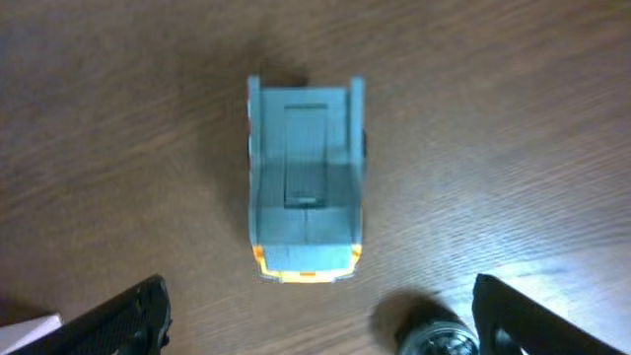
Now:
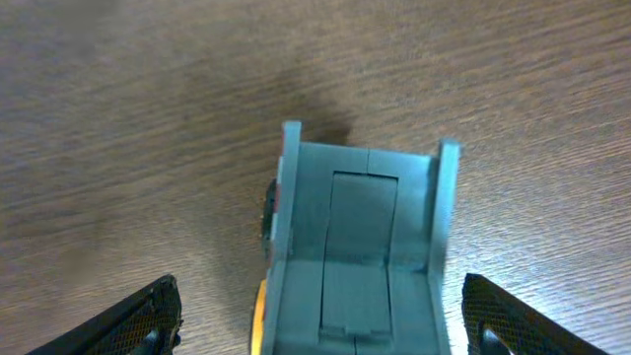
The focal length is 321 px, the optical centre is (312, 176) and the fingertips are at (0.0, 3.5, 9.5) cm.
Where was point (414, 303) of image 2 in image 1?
[342, 182]
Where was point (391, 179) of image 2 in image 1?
[322, 108]
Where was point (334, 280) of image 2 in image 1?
[292, 174]
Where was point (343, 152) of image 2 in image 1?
[289, 93]
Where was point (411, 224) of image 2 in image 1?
[337, 135]
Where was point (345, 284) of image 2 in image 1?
[299, 176]
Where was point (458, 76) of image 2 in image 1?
[388, 28]
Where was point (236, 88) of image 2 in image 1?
[216, 59]
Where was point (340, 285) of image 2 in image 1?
[295, 177]
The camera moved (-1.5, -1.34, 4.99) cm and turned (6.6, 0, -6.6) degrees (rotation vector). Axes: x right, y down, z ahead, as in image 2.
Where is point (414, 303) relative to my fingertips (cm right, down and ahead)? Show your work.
Match in image 1: (342, 182)
Lens distortion: small
Without the rotation = (342, 182) rotated by (-6.6, 0, 6.6) degrees = (339, 223)
Shift in y = 223 - 303 = -80 px
Pixels from centre = 223 - 176 = 47 px
Depth = (focal length × move down - pixels from centre × move ahead) / shift = (321 × (-1.34) - 47 × 4.99) / (-80) = (-430.14 - 234.53) / (-80) = -664.67 / (-80) = 8.3 cm
Right of the camera = (x - centre x) × depth / focal length = (414 - 312) × 8.3 / 321 = 2.6 cm
Down from the camera = (y - centre y) × depth / focal length = (303 - 176) × 8.3 / 321 = 3.3 cm
Offset = (right, down, depth) - fingertips = (2.6, 3.3, 8.3) - (0.0, 3.5, 9.5) = (2.6, -0.2, -1.2) cm
If I closed now, would that point be between the fingertips? maybe
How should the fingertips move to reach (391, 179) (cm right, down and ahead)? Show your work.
Match in image 1: (322, 108)
Lens distortion: small
Without the rotation = (322, 108) rotated by (-6.6, 0, 6.6) degrees = (327, 147)
Shift in x = 327 - 391 = -64 px
Pixels from centre = 327 - 312 = 15 px
Depth = (focal length × move right - pixels from centre × move ahead) / shift = (321 × (-1.5) - 15 × 4.99) / (-64) = (-481.5 - 74.85) / (-64) = -556.35 / (-64) = 8.7 cm
Right of the camera = (x - centre x) × depth / focal length = (391 - 312) × 8.7 / 321 = 2.1 cm
Down from the camera = (y - centre y) × depth / focal length = (179 - 176) × 8.7 / 321 = 0.1 cm
Offset = (right, down, depth) - fingertips = (2.1, 0.1, 8.7) - (0.0, 3.5, 9.5) = (2.1, -3.4, -0.8) cm
If I closed now, would that point be between the fingertips? no
